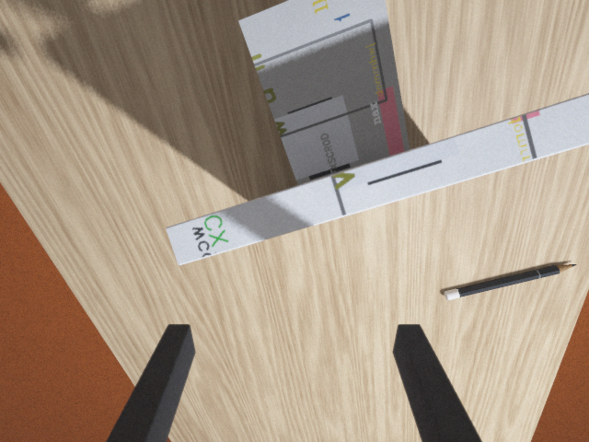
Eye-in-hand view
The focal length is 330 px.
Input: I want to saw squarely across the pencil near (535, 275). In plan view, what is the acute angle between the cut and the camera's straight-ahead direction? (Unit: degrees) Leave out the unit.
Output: 18
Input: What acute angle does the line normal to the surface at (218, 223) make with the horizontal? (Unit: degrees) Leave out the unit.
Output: 65
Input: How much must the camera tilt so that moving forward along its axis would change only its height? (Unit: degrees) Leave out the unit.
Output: 30
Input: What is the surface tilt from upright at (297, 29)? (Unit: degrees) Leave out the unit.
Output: 90
